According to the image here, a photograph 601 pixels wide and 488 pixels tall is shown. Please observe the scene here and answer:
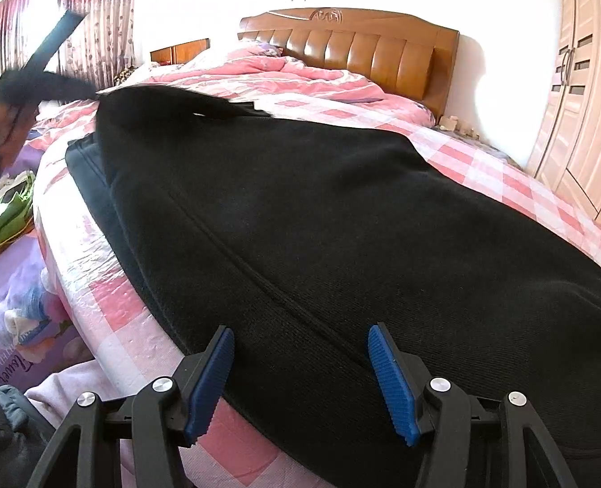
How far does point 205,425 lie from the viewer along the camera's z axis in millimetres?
66

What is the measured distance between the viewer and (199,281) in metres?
0.145

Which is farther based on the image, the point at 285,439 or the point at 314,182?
the point at 314,182

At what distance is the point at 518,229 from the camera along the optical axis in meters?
0.184

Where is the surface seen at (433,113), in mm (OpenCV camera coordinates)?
(775, -783, 1358)

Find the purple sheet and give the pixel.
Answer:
[22,356]

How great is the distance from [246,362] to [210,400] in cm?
3.9

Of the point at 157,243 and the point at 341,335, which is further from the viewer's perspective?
the point at 157,243

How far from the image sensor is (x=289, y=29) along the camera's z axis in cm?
158.9

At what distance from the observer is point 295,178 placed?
0.224 m

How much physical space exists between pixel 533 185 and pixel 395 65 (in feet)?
4.471

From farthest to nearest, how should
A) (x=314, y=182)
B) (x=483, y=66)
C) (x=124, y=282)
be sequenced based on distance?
(x=483, y=66)
(x=314, y=182)
(x=124, y=282)

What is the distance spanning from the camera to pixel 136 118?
0.267 metres

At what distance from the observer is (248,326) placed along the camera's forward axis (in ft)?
0.418

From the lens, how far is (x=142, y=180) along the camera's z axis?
0.209 metres

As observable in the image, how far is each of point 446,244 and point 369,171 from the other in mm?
97

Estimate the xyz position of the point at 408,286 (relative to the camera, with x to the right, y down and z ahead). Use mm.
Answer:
(61, 23, 146)

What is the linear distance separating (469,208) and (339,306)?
0.153 m
